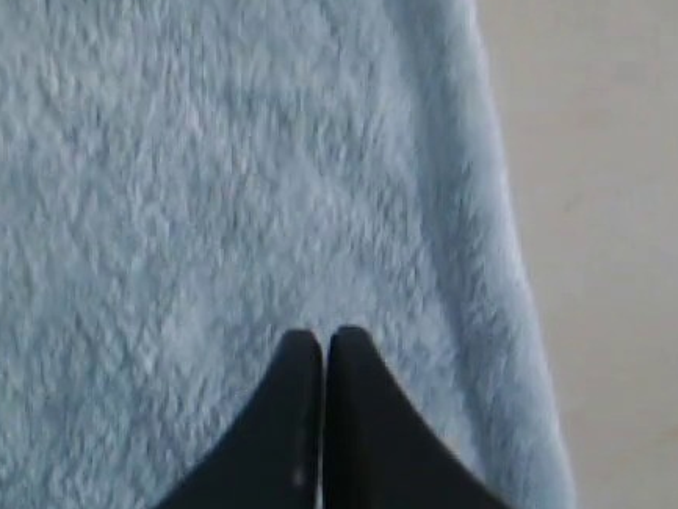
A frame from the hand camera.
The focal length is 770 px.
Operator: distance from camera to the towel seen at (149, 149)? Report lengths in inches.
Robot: 6.8 inches
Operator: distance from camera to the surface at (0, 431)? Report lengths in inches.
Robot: 6.8 inches
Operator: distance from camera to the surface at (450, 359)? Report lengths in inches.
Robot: 7.3 inches
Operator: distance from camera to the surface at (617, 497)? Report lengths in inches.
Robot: 7.7 inches
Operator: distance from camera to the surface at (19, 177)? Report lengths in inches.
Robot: 6.7 inches
